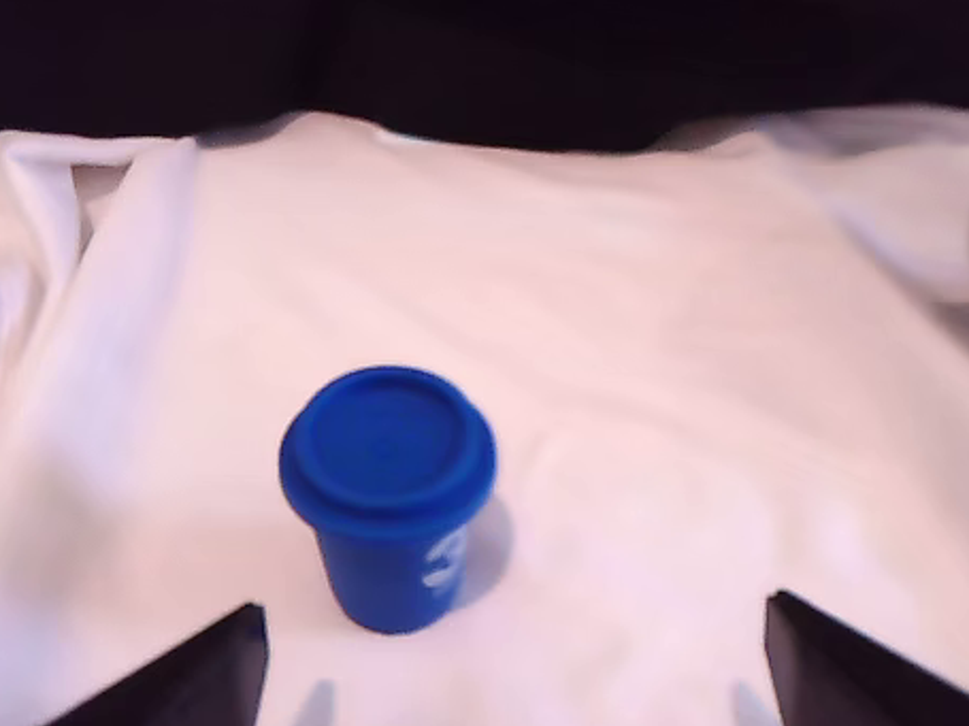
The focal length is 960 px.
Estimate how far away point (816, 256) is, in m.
0.254
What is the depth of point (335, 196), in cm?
27.3
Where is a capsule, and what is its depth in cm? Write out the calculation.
Pixel: (390, 495)
Edge pixels: (316, 535), (495, 445)
Size in the image = √((495 − 316)² + (535 − 445)²) = 200 px
True size ≈ 2.9 cm
Distance from the camera = focal length × true size / size in the image = 960 × 2.9 / 200 = 13.9 cm
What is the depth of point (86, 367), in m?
0.214
